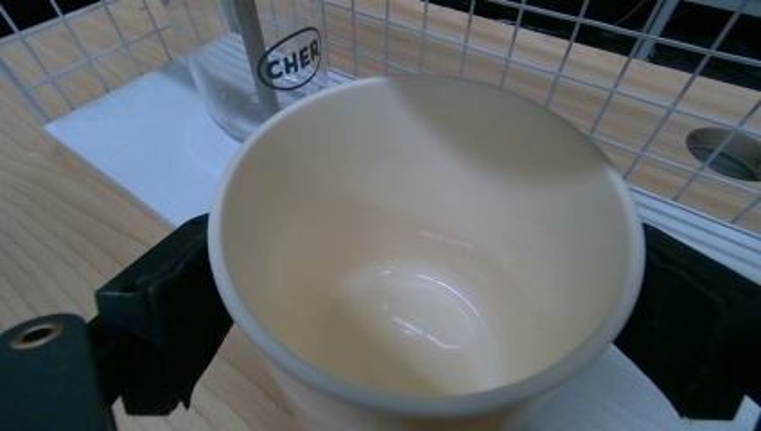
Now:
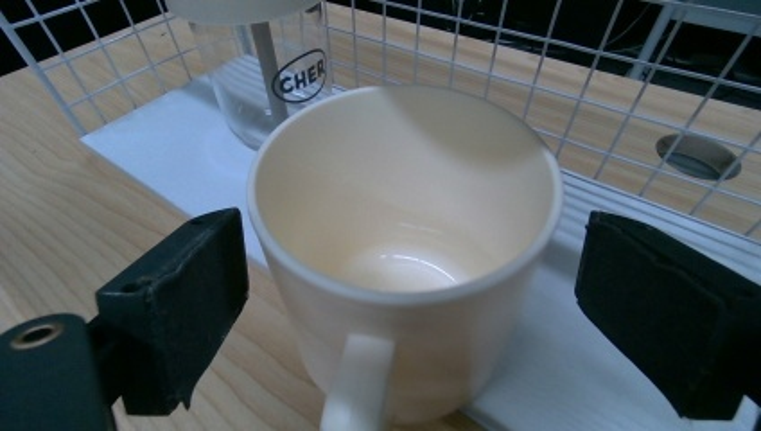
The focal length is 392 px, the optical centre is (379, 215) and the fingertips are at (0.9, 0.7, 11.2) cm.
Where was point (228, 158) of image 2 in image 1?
[209, 151]
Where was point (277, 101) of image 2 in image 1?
[264, 87]
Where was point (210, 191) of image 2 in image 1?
[188, 189]
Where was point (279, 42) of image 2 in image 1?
[267, 18]
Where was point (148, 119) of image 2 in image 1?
[122, 105]
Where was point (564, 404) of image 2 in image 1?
out of view
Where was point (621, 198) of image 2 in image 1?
[654, 203]
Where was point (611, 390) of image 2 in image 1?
out of view
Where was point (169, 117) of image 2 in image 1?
[146, 103]
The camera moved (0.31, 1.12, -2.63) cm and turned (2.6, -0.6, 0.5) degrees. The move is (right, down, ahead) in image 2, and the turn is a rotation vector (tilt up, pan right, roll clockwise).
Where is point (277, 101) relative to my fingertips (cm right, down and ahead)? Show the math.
Match in image 1: (264, 87)
Lens distortion: small
Corrected for the turn = (264, 87) rotated by (-2.6, 0.6, -0.5) degrees = (269, 108)
Disparity in x = 269 - 277 = -8 px, too small to triangulate
Depth by eye ≈ 22.0 cm
Right of the camera = (x - centre x) · depth / focal length = (277 - 379) · 22.0 / 392 = -5.7 cm
Down from the camera = (y - centre y) · depth / focal length = (101 - 215) · 22.0 / 392 = -6.4 cm
Offset = (right, down, depth) - fingertips = (-5.7, -6.4, 22.0) - (0.9, 0.7, 11.2) = (-6.6, -7.1, 10.8) cm
Between the fingers? no
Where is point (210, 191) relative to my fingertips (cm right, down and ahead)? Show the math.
Match in image 1: (188, 189)
Lens distortion: small
Corrected for the turn = (188, 189) rotated by (-2.6, 0.6, -0.5) degrees = (193, 209)
Disparity in y = 209 - 191 = 18 px
Pixels from centre = 209 - 215 = -6 px
Depth = (focal length · move down - pixels from centre · move ahead) / disparity = (392 · 1.12 - (-6) · (-2.63)) / 18 = (439.04 - 15.78) / 18 = 423.26 / 18 = 23.5 cm
Right of the camera = (x - centre x) · depth / focal length = (210 - 379) · 23.5 / 392 = -10.1 cm
Down from the camera = (y - centre y) · depth / focal length = (191 - 215) · 23.5 / 392 = -1.4 cm
Offset = (right, down, depth) - fingertips = (-10.1, -1.4, 23.5) - (0.9, 0.7, 11.2) = (-11.0, -2.1, 12.3) cm
Between the fingers? no
